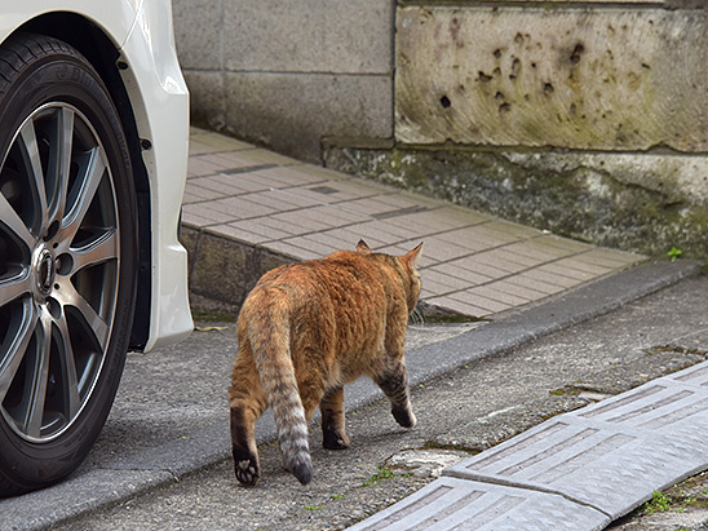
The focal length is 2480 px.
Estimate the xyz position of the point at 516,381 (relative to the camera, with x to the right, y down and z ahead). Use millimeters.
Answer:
(603, 432, 9230)

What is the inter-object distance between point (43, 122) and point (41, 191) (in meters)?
0.33

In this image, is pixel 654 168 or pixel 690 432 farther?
pixel 654 168

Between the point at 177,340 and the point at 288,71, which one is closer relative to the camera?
the point at 177,340

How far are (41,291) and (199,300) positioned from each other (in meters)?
5.15

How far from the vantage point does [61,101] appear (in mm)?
6488

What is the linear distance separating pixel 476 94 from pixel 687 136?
53.2 inches

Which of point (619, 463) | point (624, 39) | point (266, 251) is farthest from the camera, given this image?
point (624, 39)

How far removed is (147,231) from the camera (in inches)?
291

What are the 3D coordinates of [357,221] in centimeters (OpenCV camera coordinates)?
(2, -23, 1302)

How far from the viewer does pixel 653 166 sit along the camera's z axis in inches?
542

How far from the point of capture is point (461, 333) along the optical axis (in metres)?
10.5

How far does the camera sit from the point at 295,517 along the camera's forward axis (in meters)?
6.21

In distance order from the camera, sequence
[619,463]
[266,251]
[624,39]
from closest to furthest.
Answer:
[619,463] < [266,251] < [624,39]

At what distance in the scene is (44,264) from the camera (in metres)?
6.31

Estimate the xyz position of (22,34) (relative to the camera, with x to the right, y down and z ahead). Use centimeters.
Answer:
(-84, -59, 631)

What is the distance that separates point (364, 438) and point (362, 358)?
46 cm

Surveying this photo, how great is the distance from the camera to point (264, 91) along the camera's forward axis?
15.1 m

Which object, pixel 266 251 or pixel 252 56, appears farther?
pixel 252 56

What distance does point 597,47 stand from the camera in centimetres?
1372

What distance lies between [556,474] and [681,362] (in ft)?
9.00

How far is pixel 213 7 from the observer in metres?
15.0

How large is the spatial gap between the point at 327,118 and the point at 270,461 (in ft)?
25.7
